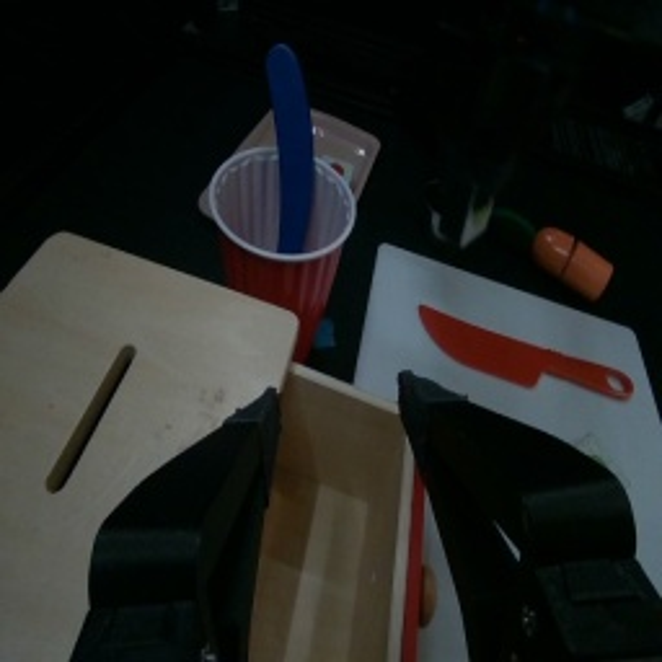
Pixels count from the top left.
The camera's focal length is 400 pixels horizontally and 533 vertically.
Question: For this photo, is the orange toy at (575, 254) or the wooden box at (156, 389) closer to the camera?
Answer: Of the orange toy at (575, 254) and the wooden box at (156, 389), the lower depth value goes to the wooden box.

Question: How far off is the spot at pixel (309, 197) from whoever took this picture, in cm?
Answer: The depth of the spot at pixel (309, 197) is 26.7 cm.

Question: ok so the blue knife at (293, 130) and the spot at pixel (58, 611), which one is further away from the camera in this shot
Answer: Of the blue knife at (293, 130) and the spot at pixel (58, 611), the one farther from the camera is the blue knife at (293, 130).

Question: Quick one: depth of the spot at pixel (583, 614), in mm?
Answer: From the lens, the spot at pixel (583, 614) is about 65 mm away.

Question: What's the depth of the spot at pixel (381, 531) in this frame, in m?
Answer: From the lens, the spot at pixel (381, 531) is about 0.193 m away.

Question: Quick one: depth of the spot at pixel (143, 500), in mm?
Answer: The spot at pixel (143, 500) has a depth from the camera of 79 mm.

